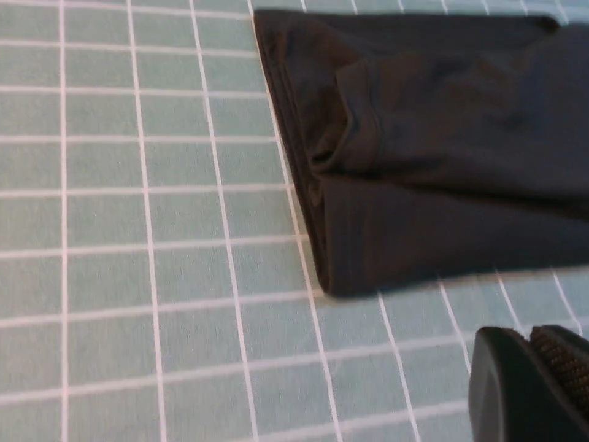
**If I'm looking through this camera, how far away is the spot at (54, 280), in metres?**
Somewhere near 0.320 metres.

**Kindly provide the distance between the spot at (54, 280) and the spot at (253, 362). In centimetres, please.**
Straight line: 12.2 centimetres.

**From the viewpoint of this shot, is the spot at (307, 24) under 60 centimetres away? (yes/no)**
yes

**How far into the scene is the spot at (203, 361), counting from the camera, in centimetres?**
About 31.9 centimetres.

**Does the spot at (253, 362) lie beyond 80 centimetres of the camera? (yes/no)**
no

